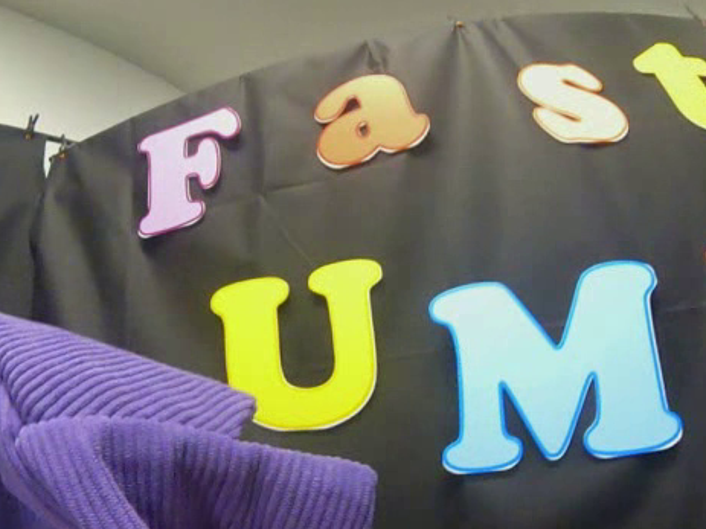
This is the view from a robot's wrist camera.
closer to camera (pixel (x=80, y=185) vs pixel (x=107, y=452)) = Pixel (x=107, y=452).
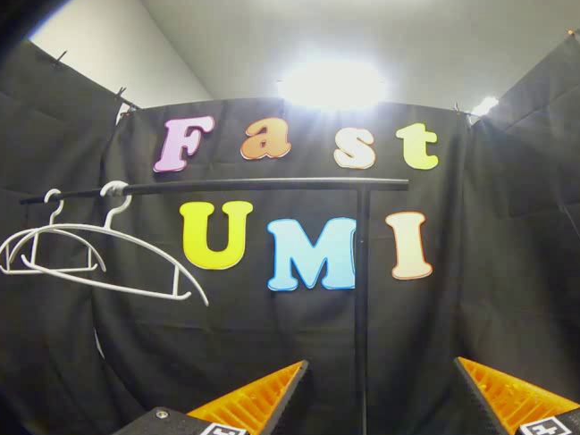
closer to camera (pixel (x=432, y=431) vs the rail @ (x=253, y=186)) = The rail @ (x=253, y=186).
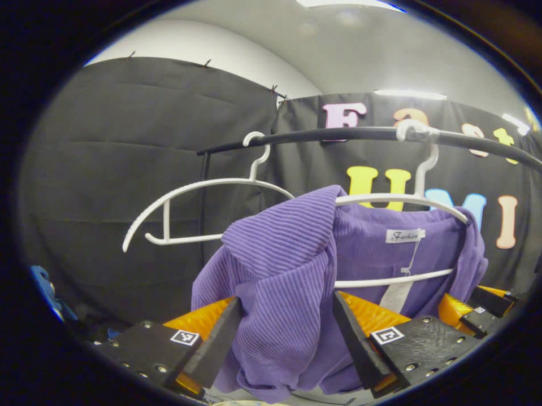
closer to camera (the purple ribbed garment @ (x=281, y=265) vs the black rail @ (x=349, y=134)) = The purple ribbed garment.
